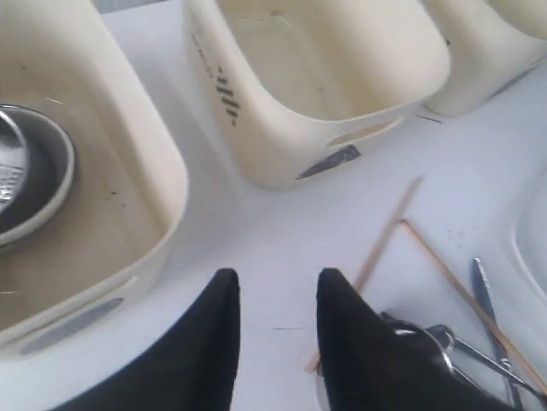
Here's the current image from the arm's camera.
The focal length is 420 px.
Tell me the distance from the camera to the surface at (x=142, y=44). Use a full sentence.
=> In camera coordinates, the surface at (x=142, y=44) has a depth of 18.8 inches.
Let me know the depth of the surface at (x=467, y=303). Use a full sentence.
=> The camera is separated from the surface at (x=467, y=303) by 16.7 inches.
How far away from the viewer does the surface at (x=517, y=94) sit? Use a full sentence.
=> Looking through the camera, the surface at (x=517, y=94) is about 23.4 inches away.
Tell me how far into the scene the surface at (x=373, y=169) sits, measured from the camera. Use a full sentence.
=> Seen from the camera, the surface at (x=373, y=169) lies at a depth of 18.8 inches.
